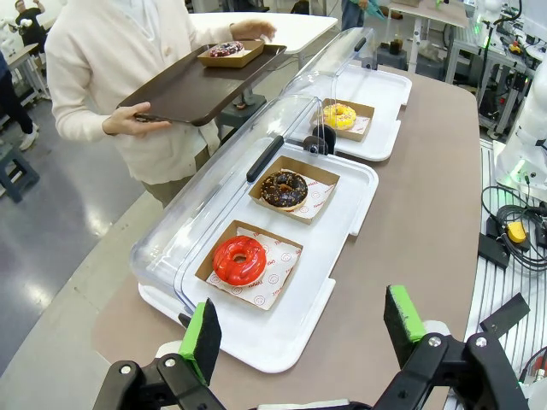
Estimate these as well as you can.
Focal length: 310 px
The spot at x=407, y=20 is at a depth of 3.472 m.
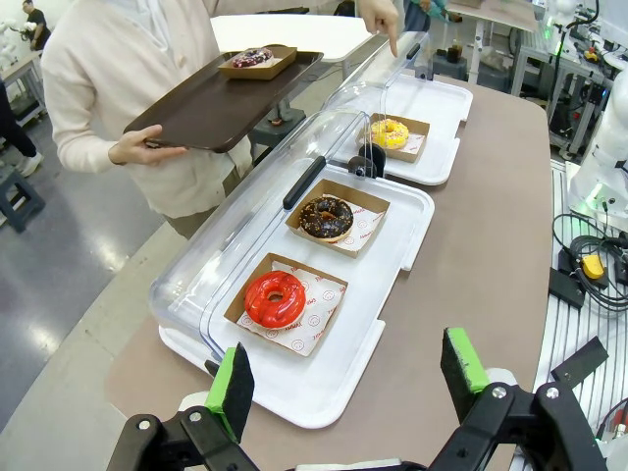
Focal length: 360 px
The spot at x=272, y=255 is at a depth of 0.548 m.
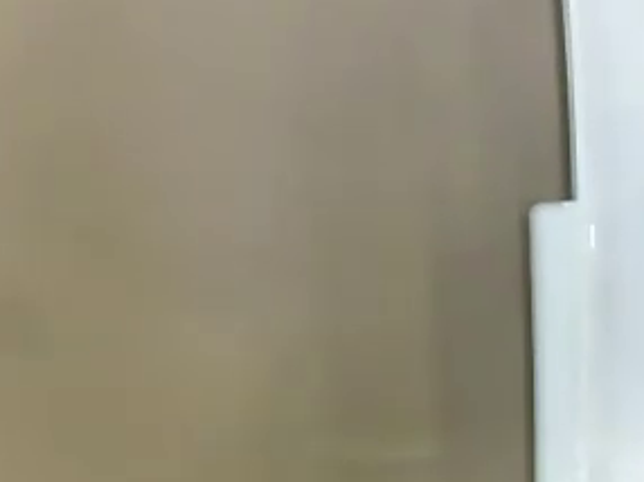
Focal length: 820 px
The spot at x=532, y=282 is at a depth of 0.265 m.
